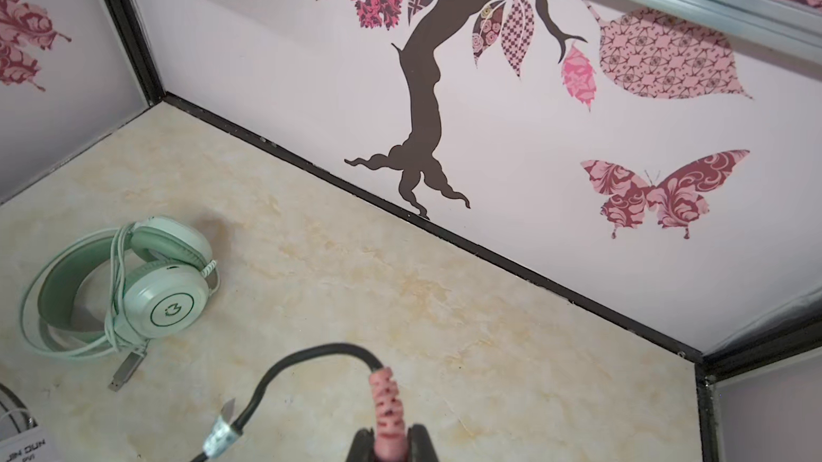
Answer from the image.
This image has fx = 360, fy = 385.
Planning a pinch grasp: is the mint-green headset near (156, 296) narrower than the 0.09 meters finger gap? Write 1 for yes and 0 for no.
0

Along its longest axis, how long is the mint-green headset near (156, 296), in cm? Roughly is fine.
27

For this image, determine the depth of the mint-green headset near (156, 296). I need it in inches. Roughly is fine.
17

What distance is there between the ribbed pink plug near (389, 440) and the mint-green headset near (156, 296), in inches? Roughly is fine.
18

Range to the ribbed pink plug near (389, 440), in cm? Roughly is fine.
8

